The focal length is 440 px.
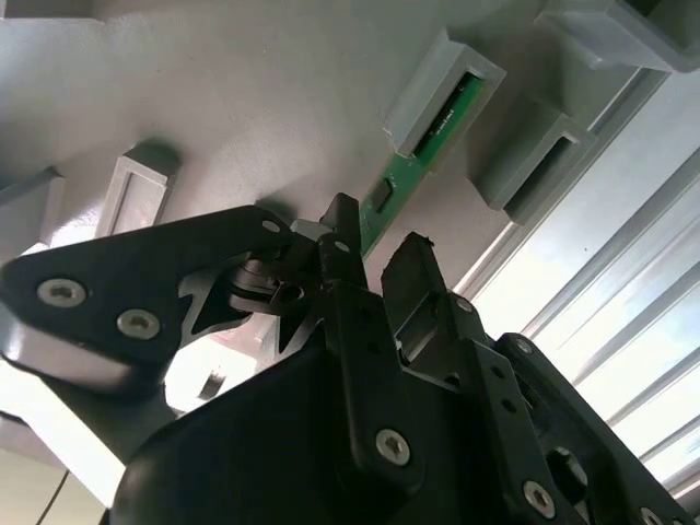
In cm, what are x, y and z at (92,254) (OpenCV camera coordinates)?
(-4.7, -0.1, 7.9)

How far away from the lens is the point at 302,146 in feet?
0.511

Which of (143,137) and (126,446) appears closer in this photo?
(126,446)

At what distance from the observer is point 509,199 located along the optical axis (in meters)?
0.142

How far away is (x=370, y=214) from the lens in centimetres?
15.5

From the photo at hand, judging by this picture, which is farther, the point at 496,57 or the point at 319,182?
the point at 319,182

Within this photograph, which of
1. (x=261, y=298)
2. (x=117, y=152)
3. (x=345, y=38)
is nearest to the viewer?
(x=261, y=298)

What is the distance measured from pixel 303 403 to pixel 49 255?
0.051m

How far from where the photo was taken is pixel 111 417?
0.066m

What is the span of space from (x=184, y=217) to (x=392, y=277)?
85 millimetres

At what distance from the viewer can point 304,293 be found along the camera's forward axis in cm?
11.5

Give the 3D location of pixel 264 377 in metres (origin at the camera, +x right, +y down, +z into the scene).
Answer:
(-0.015, 0.021, 0.075)

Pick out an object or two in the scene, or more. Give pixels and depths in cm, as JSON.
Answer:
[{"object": "ram", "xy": [422, 152], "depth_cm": 13.4}]

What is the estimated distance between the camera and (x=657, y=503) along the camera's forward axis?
8.4cm

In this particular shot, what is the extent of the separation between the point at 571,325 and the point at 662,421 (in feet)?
0.301

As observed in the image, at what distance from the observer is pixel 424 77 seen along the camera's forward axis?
13.8cm

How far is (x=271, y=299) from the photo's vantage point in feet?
0.366

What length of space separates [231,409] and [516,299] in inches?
6.24
